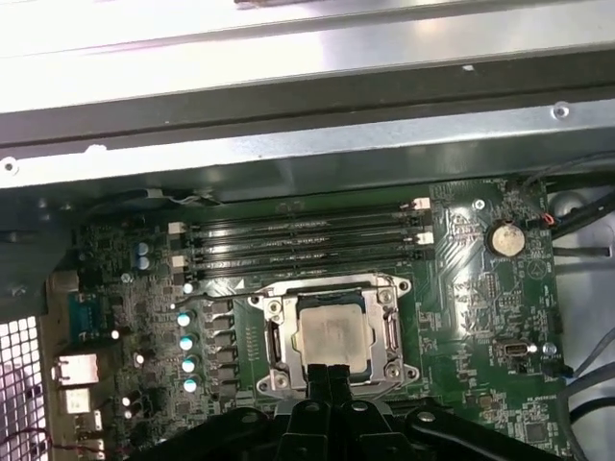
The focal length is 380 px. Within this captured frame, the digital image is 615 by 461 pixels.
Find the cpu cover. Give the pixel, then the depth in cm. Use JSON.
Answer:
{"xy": [332, 290], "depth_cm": 23.9}

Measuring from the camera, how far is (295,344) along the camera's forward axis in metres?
0.235

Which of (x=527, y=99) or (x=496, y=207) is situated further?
(x=496, y=207)

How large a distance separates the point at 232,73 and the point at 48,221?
6.13 inches

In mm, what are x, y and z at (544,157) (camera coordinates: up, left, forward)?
(40, -124, 196)

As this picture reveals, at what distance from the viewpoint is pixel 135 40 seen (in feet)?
0.890

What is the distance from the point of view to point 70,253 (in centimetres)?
23.3

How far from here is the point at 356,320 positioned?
0.763 feet

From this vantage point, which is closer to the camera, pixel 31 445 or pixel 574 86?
pixel 574 86

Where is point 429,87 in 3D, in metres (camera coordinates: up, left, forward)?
(0.036, -0.030, 0.092)

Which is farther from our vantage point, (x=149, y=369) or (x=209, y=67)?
(x=209, y=67)

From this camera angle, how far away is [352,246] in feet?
0.787

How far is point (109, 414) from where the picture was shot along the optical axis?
23.7 cm

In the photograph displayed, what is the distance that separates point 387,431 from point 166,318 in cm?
18.2

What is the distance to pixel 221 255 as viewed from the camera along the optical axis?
0.794 feet

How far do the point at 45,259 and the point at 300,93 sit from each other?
0.542ft

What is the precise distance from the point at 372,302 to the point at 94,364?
166 millimetres

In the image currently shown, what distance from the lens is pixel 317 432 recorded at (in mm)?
98
